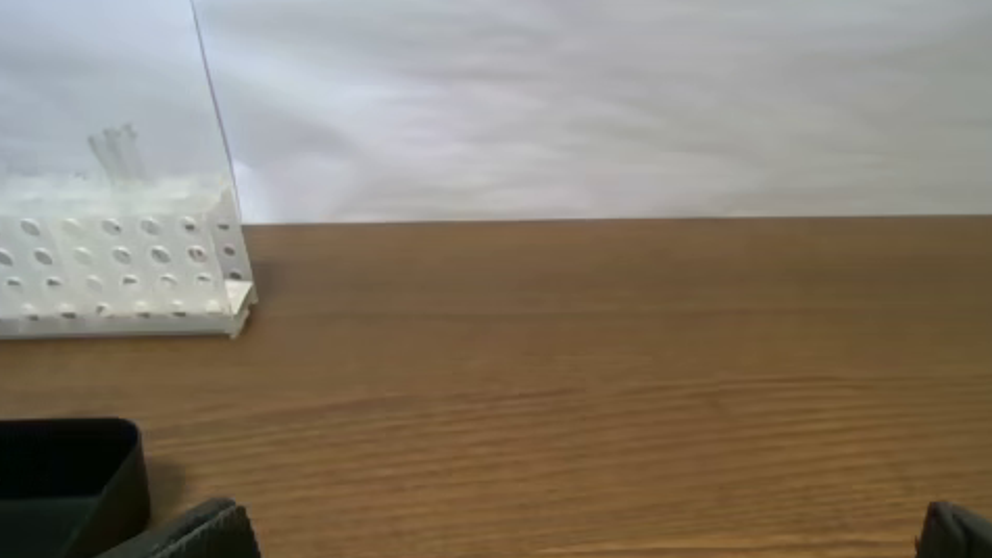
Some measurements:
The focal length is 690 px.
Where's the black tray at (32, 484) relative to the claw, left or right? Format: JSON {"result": "left"}
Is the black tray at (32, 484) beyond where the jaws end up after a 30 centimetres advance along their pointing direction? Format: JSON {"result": false}
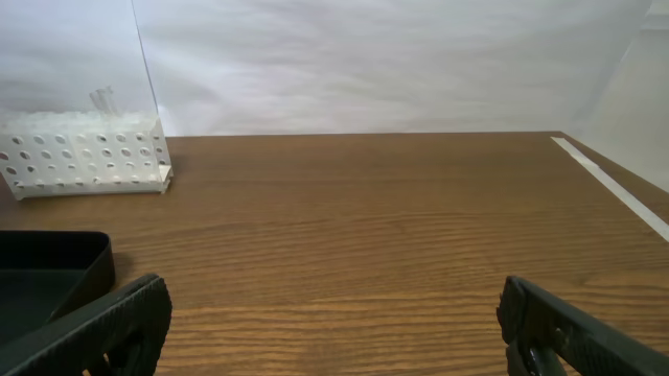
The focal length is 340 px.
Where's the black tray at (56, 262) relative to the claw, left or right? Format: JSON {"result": "left"}
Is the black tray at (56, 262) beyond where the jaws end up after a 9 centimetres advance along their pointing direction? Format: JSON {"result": true}
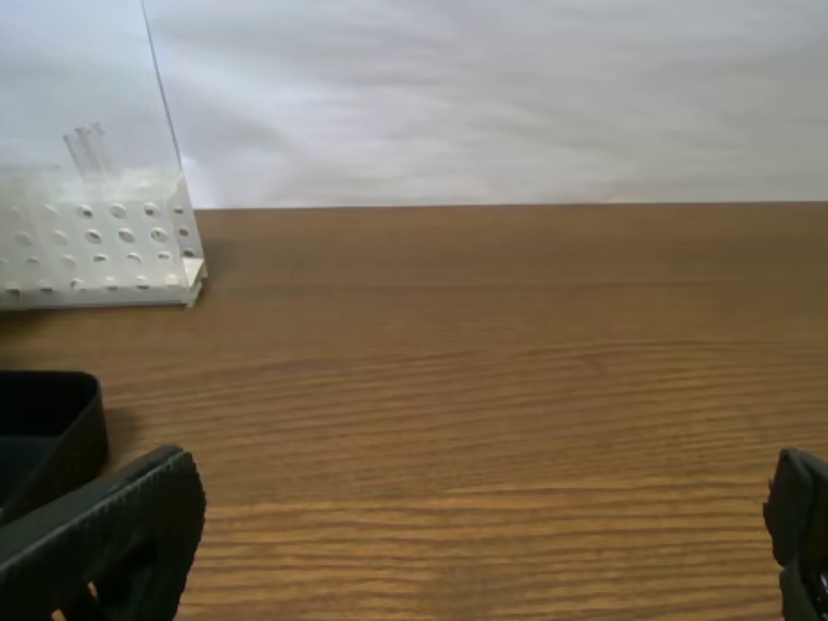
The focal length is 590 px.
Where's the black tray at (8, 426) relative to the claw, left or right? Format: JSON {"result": "left"}
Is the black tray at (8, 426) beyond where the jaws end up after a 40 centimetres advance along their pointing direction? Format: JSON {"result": false}
